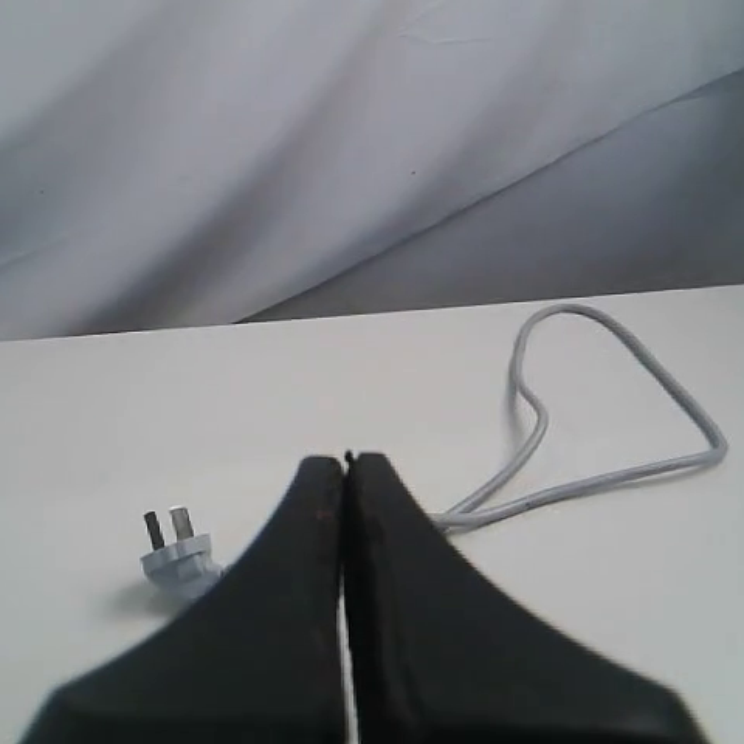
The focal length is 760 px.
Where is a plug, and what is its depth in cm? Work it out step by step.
Location: (180, 566)
Edges: (148, 576), (198, 534)
Size in the image = √((198 - 148)² + (576 - 534)²) = 65 px
Physical size ≈ 3.2 cm
Depth = focal length · physical size / size in the image = 760 · 3.2 / 65 = 37.4 cm
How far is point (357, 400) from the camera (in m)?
0.575
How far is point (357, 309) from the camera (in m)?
0.993
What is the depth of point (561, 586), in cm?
39.2
